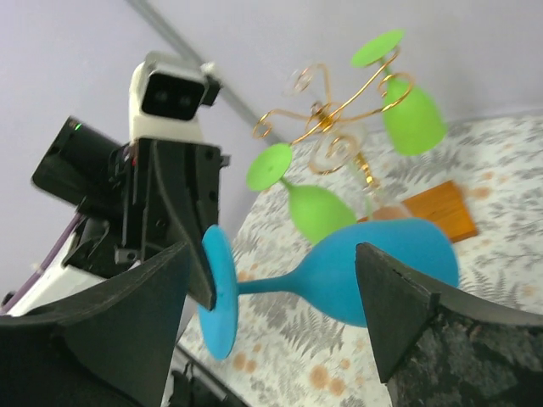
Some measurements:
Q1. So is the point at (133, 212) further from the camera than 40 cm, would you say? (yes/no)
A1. No

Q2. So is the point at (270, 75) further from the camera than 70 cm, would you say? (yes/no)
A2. Yes

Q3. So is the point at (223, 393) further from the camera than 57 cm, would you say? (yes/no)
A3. Yes

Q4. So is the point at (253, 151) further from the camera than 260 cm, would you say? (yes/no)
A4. No

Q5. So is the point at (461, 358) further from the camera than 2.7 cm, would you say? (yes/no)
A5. Yes

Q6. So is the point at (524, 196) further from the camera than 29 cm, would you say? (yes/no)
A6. Yes

